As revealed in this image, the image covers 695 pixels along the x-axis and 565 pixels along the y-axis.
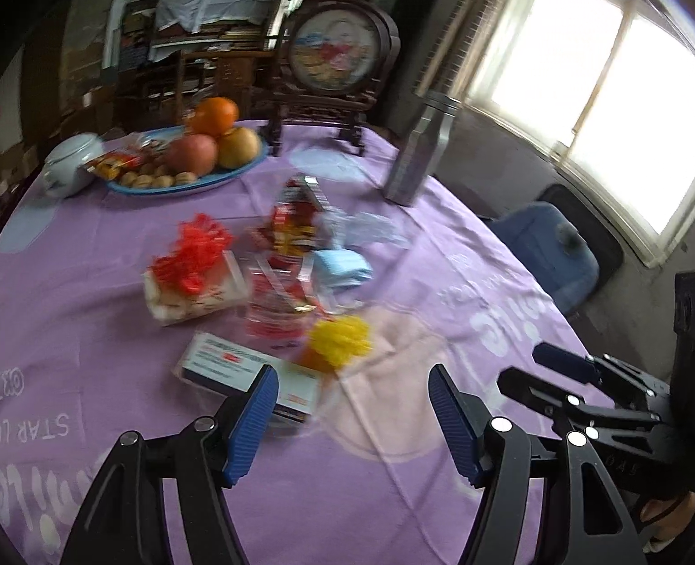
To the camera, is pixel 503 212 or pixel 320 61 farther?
pixel 503 212

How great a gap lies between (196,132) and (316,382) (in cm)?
41.8

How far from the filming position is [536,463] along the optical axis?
2.24 inches

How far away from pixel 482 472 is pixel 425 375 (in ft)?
0.66

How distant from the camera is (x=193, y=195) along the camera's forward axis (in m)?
0.35

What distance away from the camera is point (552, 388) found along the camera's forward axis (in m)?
0.11

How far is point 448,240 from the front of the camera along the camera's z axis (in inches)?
17.13

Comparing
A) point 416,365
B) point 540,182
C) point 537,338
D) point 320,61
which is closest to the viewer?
point 416,365

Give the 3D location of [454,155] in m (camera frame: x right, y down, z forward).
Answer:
(0.549, -0.671, 1.275)

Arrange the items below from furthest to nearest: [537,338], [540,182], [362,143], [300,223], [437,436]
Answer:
[540,182], [362,143], [537,338], [300,223], [437,436]

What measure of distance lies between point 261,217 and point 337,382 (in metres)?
0.23

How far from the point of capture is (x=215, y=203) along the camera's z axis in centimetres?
34.8

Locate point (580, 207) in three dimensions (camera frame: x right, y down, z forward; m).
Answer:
(0.822, -0.283, 0.705)

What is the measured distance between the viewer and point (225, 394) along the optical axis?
17.8cm

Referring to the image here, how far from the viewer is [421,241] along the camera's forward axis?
40.5 cm

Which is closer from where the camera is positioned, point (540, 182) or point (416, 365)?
point (416, 365)

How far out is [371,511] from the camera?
0.508ft

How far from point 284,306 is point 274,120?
1.435ft

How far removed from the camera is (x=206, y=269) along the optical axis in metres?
0.22

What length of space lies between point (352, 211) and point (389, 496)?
0.37 metres

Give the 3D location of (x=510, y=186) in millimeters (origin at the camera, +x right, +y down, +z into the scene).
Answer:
(731, -444, 1053)

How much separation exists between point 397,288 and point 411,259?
0.07m
